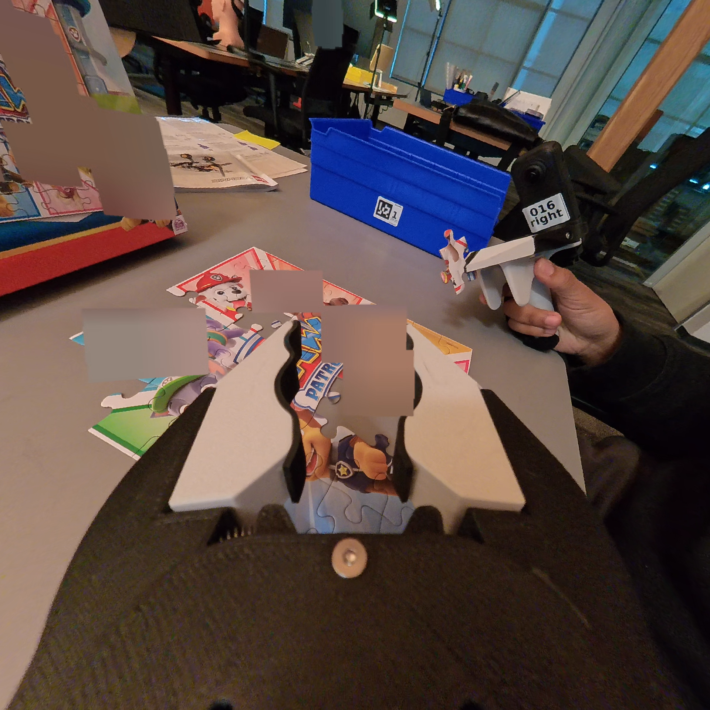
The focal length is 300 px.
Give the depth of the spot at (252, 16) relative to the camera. About 142.4 inches
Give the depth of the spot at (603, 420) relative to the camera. About 14.7 inches
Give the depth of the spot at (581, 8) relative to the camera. About 177.2 inches
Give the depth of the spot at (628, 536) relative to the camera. About 9.5 inches
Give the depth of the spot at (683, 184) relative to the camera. About 136.8 inches
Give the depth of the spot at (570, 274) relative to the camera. About 11.0 inches
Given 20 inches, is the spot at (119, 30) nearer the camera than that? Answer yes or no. Yes
